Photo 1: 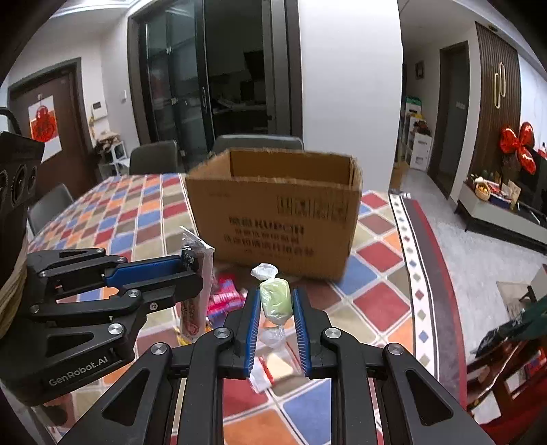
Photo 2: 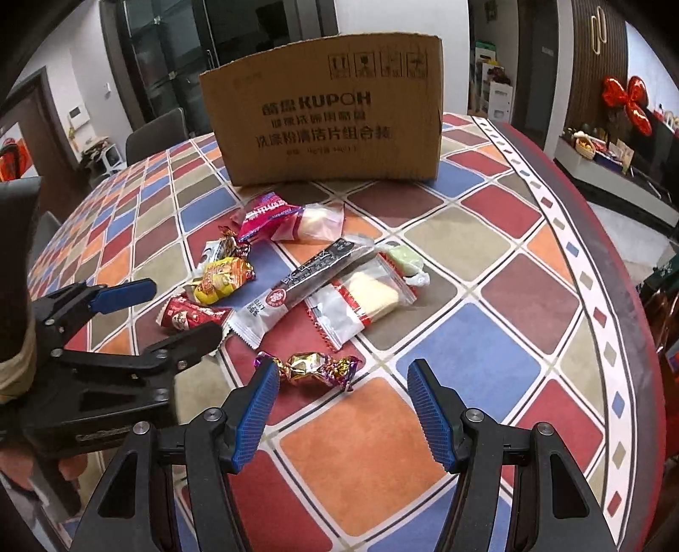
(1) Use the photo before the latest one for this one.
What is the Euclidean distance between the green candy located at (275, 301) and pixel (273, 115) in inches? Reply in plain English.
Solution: Best guess: 62.8 inches.
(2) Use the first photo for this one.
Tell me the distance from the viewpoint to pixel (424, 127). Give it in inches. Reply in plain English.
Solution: Depth: 94.1 inches.
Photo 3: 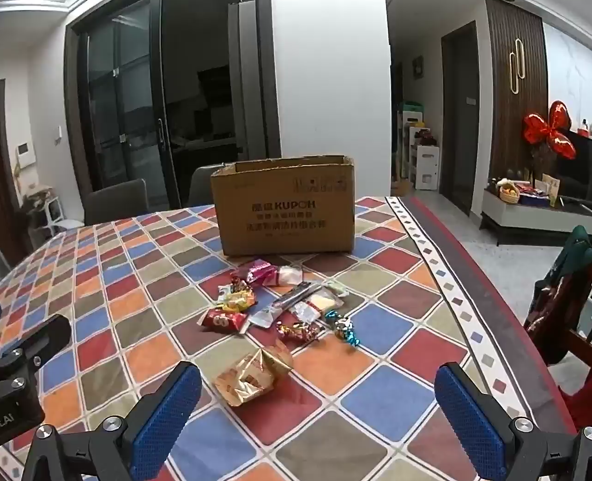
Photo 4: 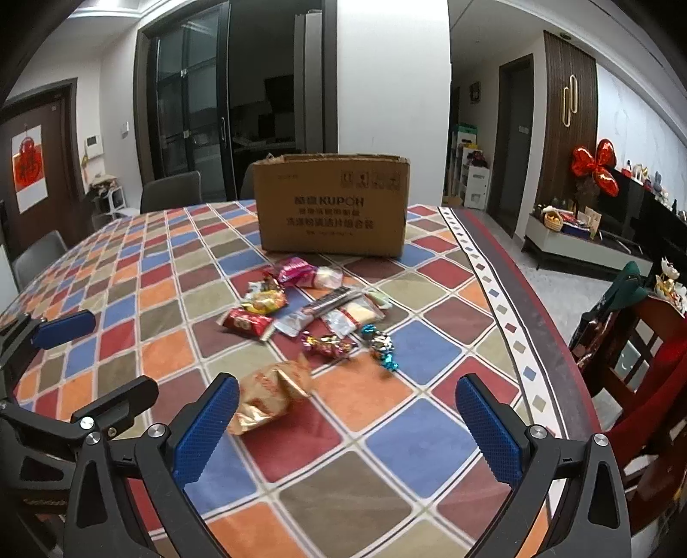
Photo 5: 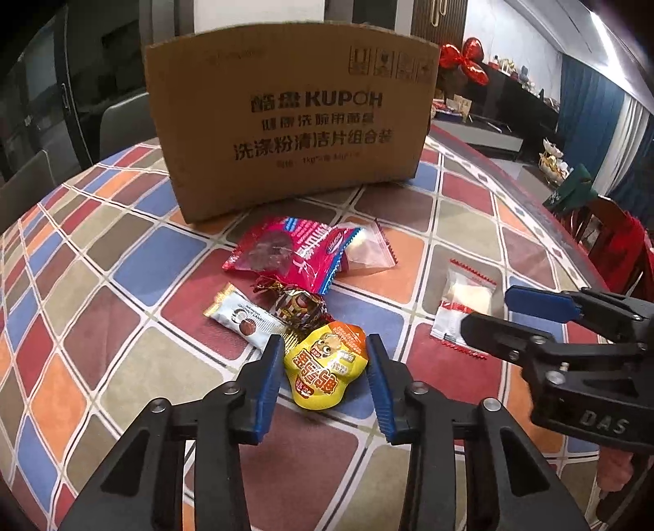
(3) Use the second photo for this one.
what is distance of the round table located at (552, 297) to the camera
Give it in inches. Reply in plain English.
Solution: The camera is 5.8 inches from the round table located at (552, 297).
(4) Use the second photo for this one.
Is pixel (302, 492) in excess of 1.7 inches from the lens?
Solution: yes
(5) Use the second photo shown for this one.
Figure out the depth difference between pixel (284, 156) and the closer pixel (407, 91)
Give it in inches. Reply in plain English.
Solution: Looks like 2.7 inches.
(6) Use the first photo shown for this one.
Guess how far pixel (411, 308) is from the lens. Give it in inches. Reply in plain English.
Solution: Somewhere near 9.9 inches.
